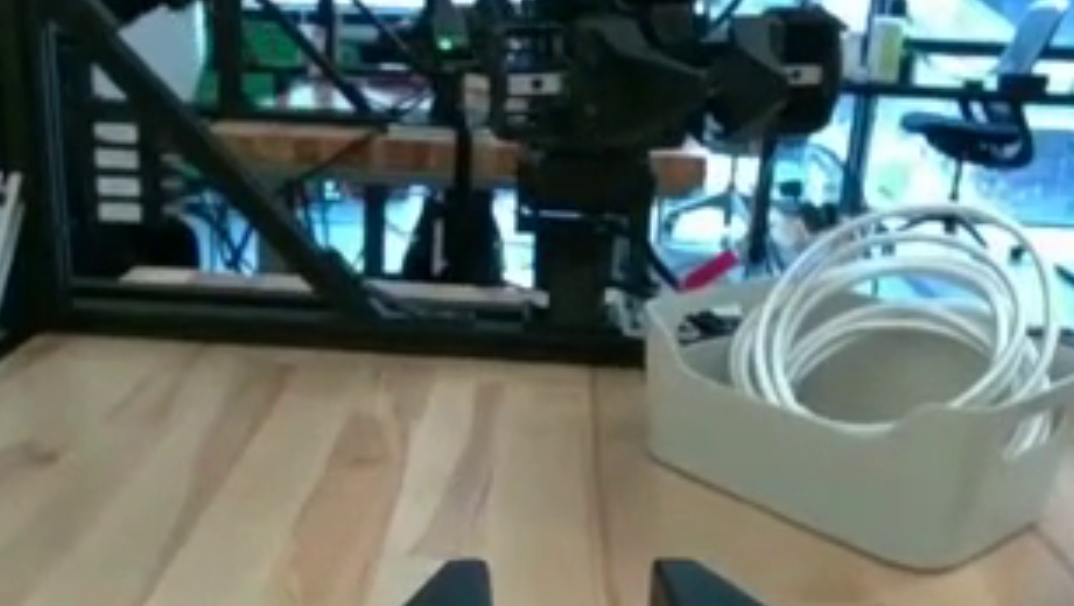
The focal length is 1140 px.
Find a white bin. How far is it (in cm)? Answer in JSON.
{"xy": [932, 488], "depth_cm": 48.6}
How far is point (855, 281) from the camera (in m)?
0.606
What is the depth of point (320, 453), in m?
0.598
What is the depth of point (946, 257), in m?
0.577
